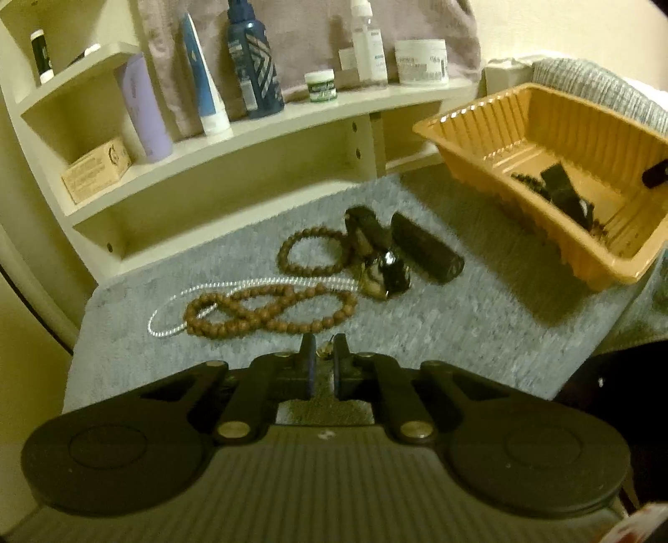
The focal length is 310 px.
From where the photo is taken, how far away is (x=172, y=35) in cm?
22.3

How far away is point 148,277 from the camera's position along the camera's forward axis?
0.889 ft

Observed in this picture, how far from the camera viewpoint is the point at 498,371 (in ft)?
0.472

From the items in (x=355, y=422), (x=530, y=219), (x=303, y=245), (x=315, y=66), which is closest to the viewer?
(x=355, y=422)

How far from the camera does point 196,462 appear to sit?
0.152 feet

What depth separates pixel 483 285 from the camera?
7.54 inches

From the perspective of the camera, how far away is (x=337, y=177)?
0.362m

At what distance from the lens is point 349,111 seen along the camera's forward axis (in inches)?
10.47

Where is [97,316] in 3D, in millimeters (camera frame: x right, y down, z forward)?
(-223, 51, 240)

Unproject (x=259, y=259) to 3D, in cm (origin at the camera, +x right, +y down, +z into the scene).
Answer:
(-5.6, -0.4, 25.8)

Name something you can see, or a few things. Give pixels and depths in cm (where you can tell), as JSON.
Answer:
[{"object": "long brown bead necklace", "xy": [272, 310]}, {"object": "tray", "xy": [562, 117], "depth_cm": 25.7}, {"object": "dark watch-like band", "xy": [376, 259]}, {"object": "cream shelf", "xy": [251, 138], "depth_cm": 25.2}, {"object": "dark cylinder", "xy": [425, 246], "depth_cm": 21.3}, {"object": "brown bead bracelet", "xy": [312, 255]}]

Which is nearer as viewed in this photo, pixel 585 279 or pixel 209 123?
pixel 585 279

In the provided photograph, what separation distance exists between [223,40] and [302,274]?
0.251 meters

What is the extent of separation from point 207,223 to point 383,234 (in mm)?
224

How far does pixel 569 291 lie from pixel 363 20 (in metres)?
0.314

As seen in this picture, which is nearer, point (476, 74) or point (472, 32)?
point (472, 32)

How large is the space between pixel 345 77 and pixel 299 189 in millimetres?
147

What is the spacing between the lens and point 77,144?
25.0 cm
